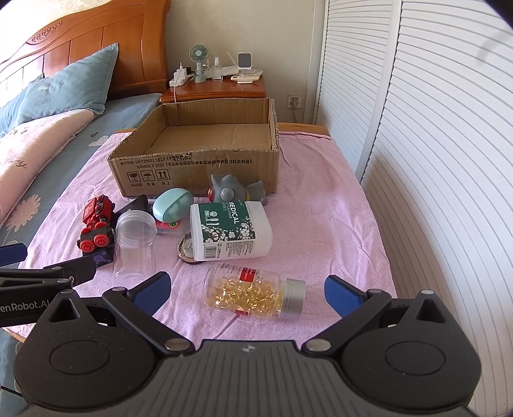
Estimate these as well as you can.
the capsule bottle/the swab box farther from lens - the swab box
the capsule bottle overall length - 9.1 centimetres
